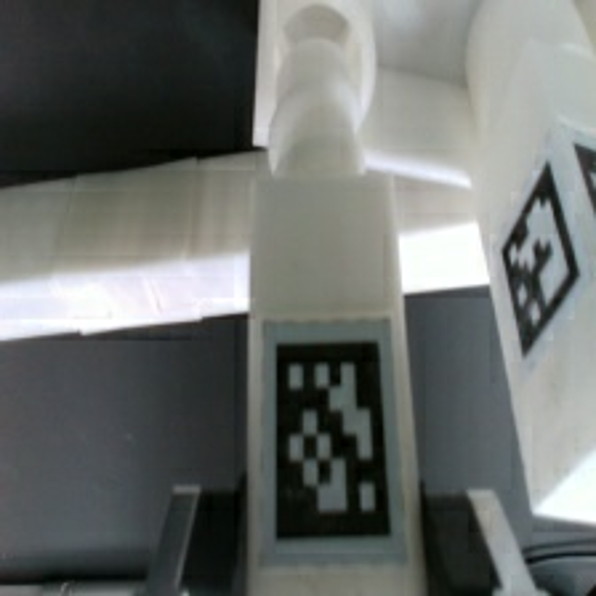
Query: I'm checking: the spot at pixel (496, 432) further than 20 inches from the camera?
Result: nope
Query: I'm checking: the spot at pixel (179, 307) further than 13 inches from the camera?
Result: nope
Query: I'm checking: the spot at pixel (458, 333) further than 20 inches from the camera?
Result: nope
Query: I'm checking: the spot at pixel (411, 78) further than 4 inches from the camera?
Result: yep
